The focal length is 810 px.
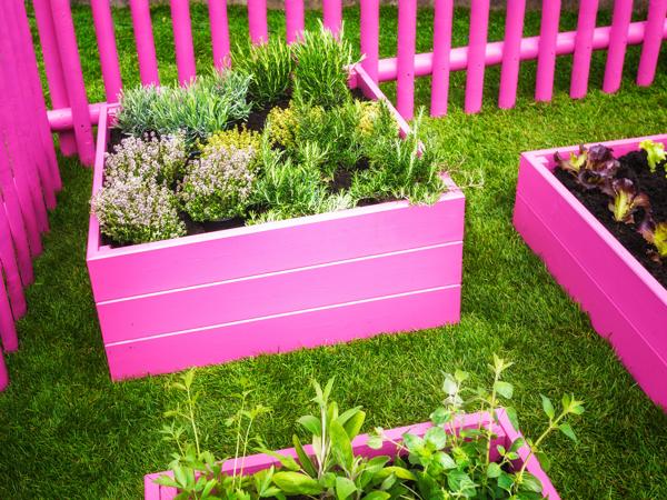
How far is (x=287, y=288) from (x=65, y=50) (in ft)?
6.85

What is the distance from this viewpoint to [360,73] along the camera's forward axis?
13.3 feet

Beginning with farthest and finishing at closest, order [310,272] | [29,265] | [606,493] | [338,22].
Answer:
[338,22] → [29,265] → [310,272] → [606,493]

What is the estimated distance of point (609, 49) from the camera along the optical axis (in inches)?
192

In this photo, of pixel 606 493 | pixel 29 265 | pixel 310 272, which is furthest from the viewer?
pixel 29 265

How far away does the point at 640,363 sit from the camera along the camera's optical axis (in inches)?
109

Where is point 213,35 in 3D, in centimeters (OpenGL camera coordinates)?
(-64, 116, -434)

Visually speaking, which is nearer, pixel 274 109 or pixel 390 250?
pixel 390 250

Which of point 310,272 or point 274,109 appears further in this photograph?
point 274,109

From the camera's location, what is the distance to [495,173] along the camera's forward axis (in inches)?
161

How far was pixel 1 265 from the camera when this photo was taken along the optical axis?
3.13m

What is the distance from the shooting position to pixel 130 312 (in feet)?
9.16

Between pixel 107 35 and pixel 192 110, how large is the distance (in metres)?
1.08

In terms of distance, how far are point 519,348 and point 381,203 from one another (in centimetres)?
75

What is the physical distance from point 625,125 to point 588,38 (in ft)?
1.91

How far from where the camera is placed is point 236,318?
9.55 ft

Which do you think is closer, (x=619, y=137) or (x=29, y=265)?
(x=29, y=265)

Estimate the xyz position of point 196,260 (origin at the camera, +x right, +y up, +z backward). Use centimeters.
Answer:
(-47, -4, -273)

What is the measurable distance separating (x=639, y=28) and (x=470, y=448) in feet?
13.0

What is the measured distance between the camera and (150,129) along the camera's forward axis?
3592 millimetres

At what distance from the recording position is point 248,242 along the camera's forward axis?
2.74 meters

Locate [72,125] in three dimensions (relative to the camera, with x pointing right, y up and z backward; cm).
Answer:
(-141, 67, -434)

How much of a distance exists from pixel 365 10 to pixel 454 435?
10.3 feet
